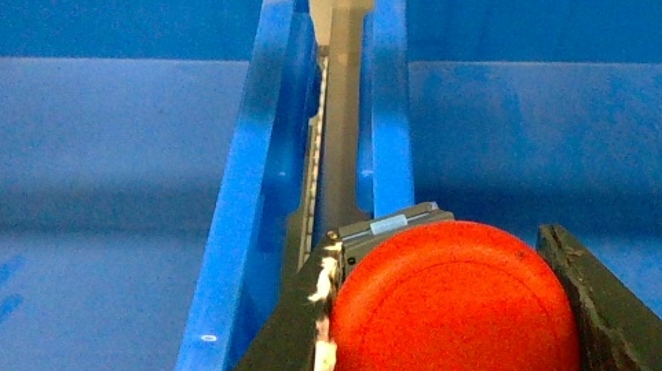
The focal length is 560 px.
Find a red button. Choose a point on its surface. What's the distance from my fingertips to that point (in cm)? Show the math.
Where the fingertips would meet: at (442, 253), depth ≈ 10.0 cm
Red button: at (453, 337), depth ≈ 7.7 cm
Forward = object depth - fingertip depth = 7.7 - 10.0 = -2.3 cm
Right of the fingertips ≈ -0.1 cm
Down from the fingertips ≈ 0.6 cm
Distance = √(forward² + right² + down²) = √((-2.3)² + (-0.1)² + 0.6²) = 2.4 cm
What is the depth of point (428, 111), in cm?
42.7
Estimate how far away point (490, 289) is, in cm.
7.8
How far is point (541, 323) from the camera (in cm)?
7.8
